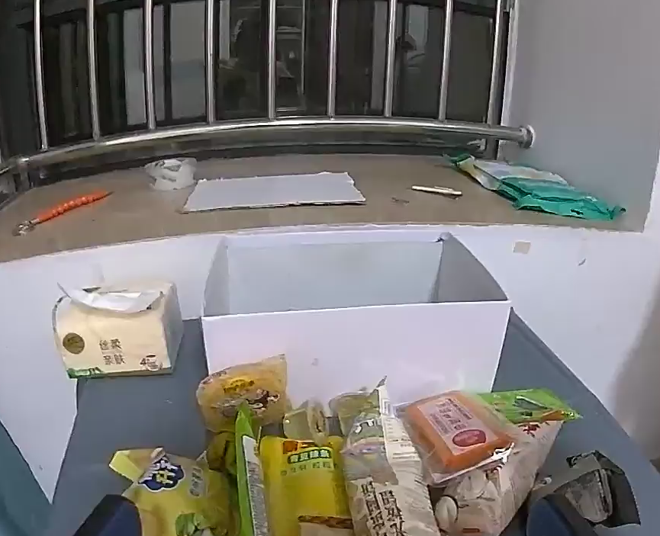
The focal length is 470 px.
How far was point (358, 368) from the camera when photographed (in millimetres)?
425

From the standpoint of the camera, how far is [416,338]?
41.9 cm

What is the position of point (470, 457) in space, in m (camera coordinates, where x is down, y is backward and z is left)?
(0.133, -0.305, -0.101)

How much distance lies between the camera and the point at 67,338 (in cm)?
46.0

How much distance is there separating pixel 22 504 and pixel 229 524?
598mm

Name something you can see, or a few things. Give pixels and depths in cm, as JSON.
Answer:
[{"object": "tissue pack", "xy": [119, 330], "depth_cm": 46.7}, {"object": "open white box", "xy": [355, 334], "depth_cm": 40.8}, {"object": "dark foil packet", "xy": [588, 490], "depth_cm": 27.8}]

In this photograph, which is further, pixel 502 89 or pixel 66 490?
pixel 502 89

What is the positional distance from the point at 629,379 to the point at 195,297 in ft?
2.981

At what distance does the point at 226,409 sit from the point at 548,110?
3.218 ft

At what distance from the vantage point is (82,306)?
1.538 feet

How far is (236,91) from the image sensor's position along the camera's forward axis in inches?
38.64

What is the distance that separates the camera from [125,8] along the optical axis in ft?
2.748

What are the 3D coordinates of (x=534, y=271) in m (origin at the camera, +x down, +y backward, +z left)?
(-0.004, -0.702, -0.325)

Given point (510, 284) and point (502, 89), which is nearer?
point (510, 284)

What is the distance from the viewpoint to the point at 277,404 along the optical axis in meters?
0.399

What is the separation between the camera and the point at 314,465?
0.351 metres

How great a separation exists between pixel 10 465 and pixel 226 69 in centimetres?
89.0
